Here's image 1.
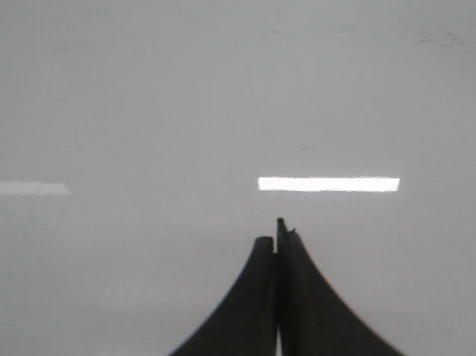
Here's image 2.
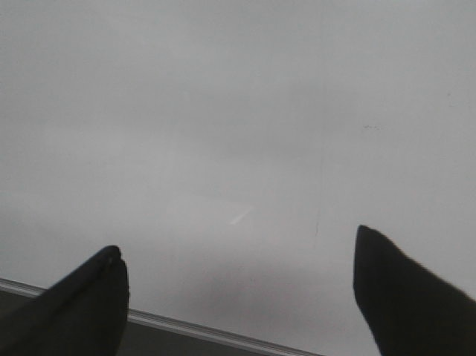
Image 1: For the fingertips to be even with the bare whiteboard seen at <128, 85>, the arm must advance 24.6 cm.
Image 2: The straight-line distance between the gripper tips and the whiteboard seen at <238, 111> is 18.2 cm.
